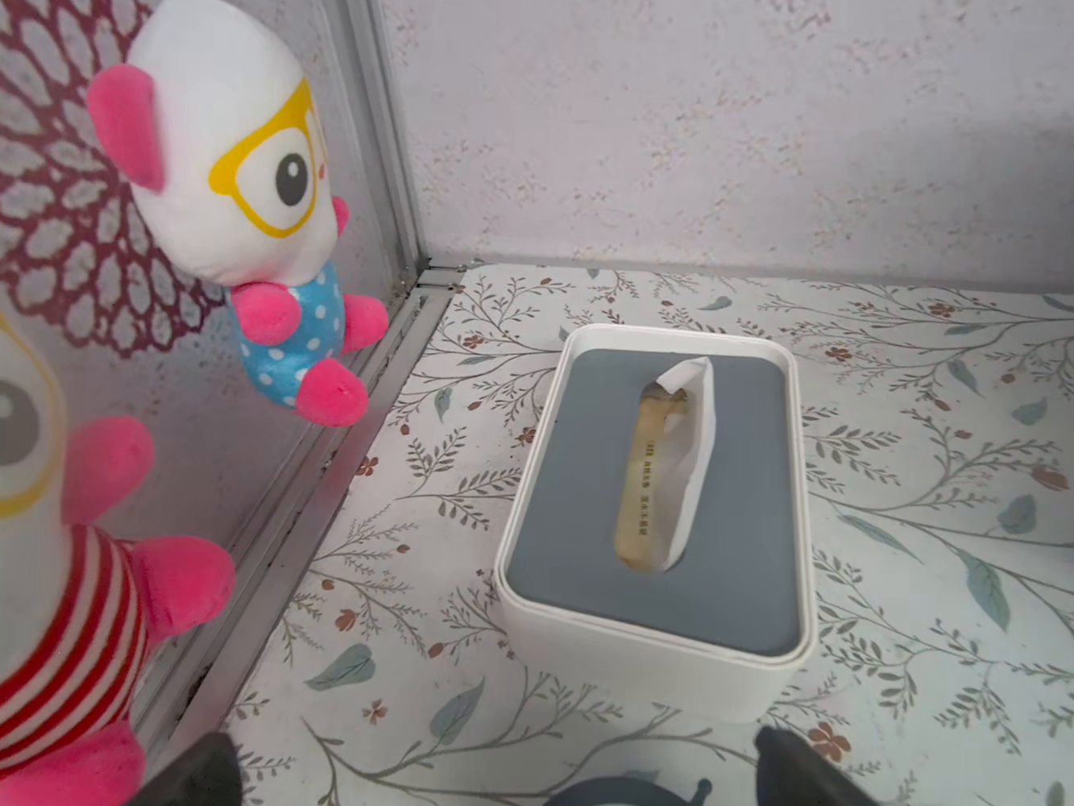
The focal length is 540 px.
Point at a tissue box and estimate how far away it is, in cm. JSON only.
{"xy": [695, 637], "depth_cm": 19.4}
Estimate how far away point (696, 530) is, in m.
0.220
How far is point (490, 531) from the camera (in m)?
0.303
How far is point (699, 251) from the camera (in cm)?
47.0
